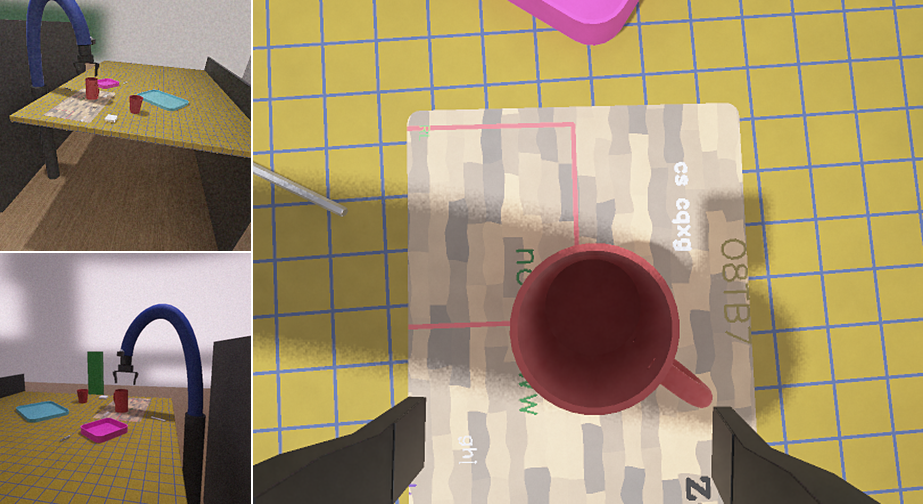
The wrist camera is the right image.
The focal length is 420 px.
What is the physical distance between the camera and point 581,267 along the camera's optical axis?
0.891 ft

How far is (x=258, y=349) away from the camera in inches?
10.80

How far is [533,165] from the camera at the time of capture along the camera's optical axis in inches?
10.99

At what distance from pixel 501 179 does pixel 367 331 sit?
0.131 metres

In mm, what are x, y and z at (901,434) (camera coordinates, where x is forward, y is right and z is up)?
(270, 205, -119)

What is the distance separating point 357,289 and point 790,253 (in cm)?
28.6

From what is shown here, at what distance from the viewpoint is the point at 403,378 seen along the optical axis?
27.3cm

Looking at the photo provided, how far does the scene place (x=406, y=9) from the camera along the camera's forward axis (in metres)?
0.285

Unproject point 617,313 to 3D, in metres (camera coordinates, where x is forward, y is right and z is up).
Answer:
(0.270, 0.019, -0.039)

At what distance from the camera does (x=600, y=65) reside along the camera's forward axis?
283mm

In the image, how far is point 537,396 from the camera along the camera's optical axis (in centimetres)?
27.1

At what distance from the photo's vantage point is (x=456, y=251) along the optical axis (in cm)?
27.6

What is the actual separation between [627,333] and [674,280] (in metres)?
0.046

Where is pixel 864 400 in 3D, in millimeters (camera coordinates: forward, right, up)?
(271, 181, -97)

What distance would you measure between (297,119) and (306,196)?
5.5 centimetres

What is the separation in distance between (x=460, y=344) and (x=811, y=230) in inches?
9.61

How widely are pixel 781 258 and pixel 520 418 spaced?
20.0 centimetres

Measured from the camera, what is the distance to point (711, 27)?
0.931 feet
